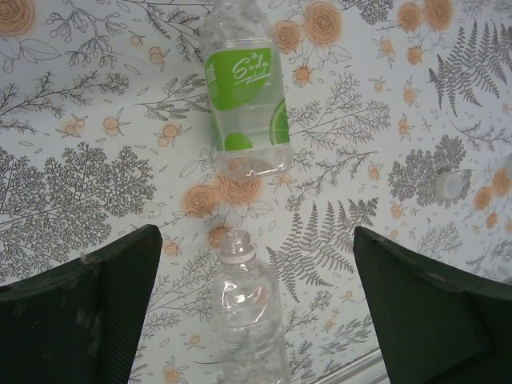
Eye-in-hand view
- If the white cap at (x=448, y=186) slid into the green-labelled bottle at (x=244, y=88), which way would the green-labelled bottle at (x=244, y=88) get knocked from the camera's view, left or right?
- left
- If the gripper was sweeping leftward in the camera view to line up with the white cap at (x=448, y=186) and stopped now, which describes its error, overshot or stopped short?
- overshot
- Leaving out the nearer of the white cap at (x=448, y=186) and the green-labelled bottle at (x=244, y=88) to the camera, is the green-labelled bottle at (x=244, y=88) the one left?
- no
